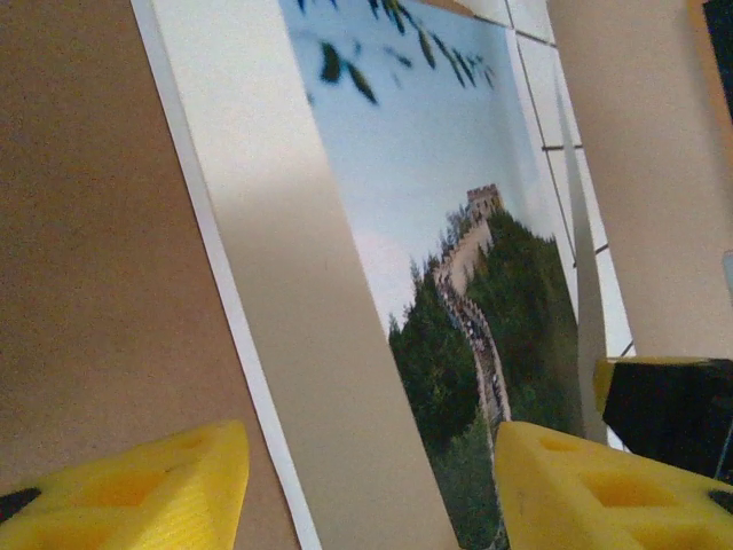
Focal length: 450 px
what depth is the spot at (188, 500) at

~6.5 cm

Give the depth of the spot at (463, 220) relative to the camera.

~26.5 cm

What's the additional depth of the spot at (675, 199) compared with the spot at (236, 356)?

~29.7 cm

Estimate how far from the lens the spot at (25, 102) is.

~12.3 cm

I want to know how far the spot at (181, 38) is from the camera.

~15.6 cm

